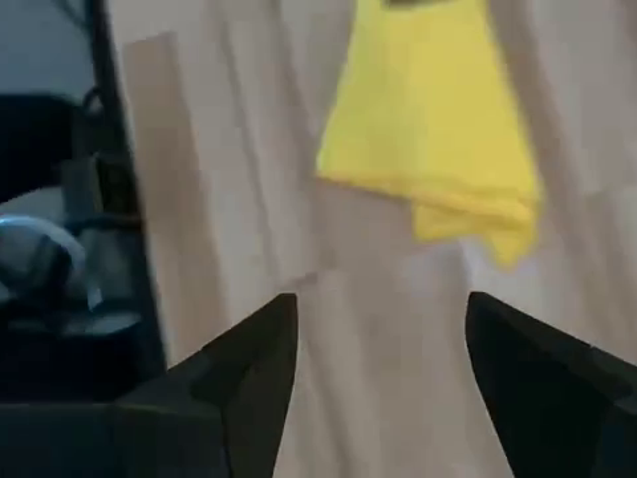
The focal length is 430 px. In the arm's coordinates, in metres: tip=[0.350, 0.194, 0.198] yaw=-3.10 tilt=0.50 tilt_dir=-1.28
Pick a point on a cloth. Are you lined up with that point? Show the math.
Cloth: at (434, 133)
Going straight down, the gripper lands at: (399, 301)
Error right in the image ≈ 0.026 m
Error up in the image ≈ 0.114 m
Image right, in the arm's axes = (cos(yaw), sin(yaw)) = (cos(-3.10), sin(-3.10)) = (-0.999, -0.042)
Image up, in the arm's axes = (-sin(yaw), cos(yaw)) = (0.042, -0.999)
Move = error right × image right + error up × image up = 0.026 × (-0.999, -0.042) + 0.114 × (0.042, -0.999) = (-0.021, -0.115) m
Target = tip + move = (0.350, 0.194) + (-0.021, -0.115) = (0.329, 0.079) m
Distance to move = √((-0.021)² + (-0.115)²) = 0.117 m
Lined up (within 0.02 m)? 0.117 ≥ 0.02, so no
